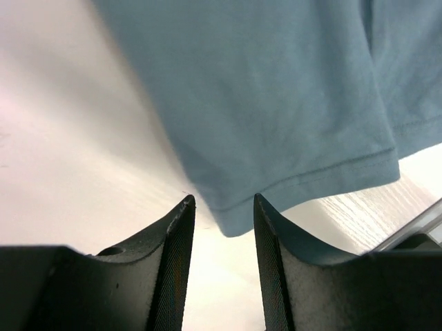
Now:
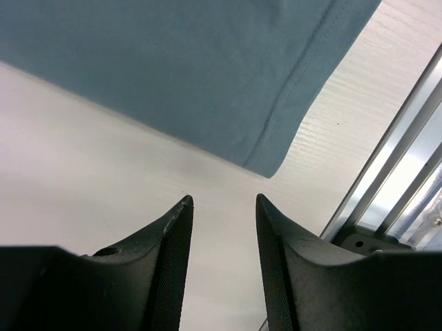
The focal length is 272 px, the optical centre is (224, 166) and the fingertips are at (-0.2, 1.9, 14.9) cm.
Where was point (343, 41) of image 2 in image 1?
out of view
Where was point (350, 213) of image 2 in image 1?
[424, 224]
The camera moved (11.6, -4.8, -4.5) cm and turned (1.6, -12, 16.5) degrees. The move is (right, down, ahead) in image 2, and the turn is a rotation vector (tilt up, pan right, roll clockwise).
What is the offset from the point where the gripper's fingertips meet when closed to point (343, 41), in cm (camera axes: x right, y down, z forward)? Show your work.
Same point in image 1: out of view, so can't triangulate
Depth: about 16.7 cm
Right of the camera: about 7.4 cm
Down from the camera: about -7.8 cm
From the fingertips = (right, down, depth) - fingertips = (7.4, -7.8, 16.7) - (-0.2, 1.9, 14.9) = (7.6, -9.7, 1.8) cm
Is that point where the fingertips would close? no
